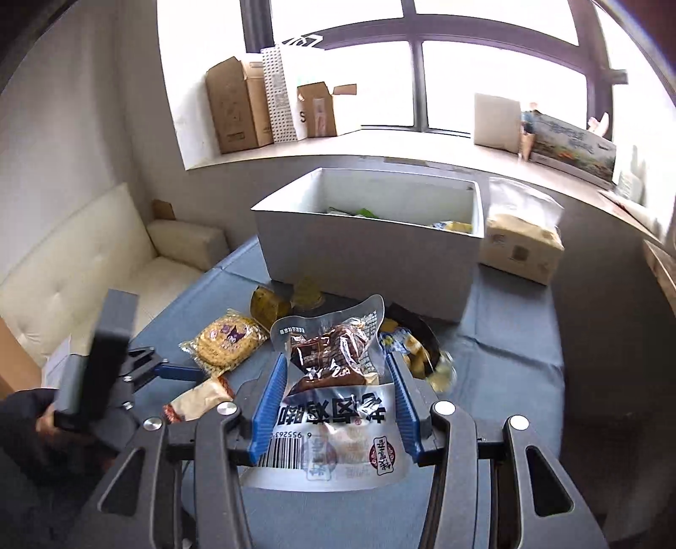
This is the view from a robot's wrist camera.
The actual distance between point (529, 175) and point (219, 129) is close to 106 centimetres.
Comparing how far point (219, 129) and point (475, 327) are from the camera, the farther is point (219, 129).
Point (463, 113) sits 72 centimetres from the camera.
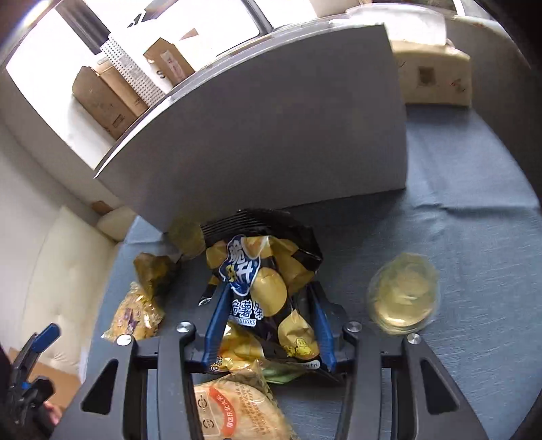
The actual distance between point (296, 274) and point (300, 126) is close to 8 centimetres.
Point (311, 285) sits 10 centimetres from the camera.
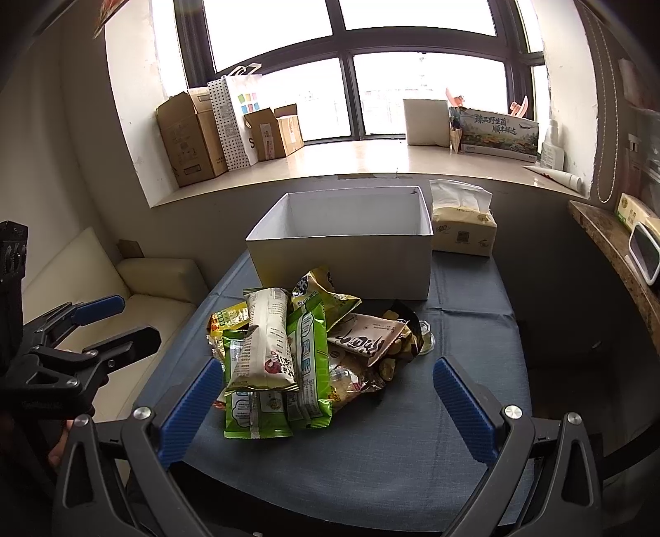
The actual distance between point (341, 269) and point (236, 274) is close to 27 centimetres.
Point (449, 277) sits 42 centimetres from the camera.
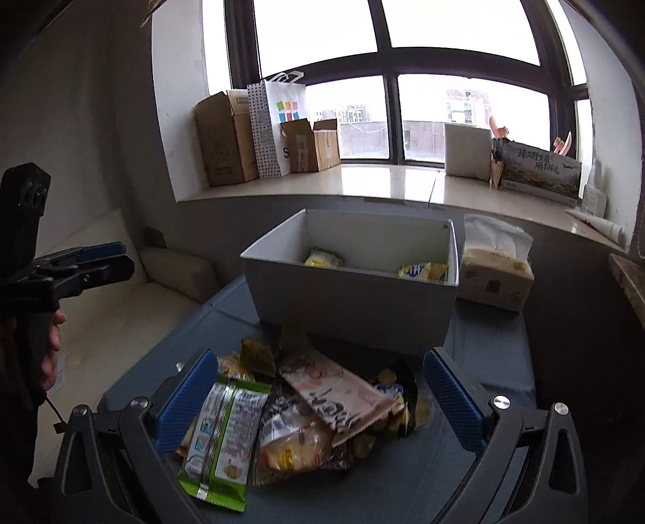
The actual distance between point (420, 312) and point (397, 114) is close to 91 centimetres.
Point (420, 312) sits 26 centimetres from the camera.
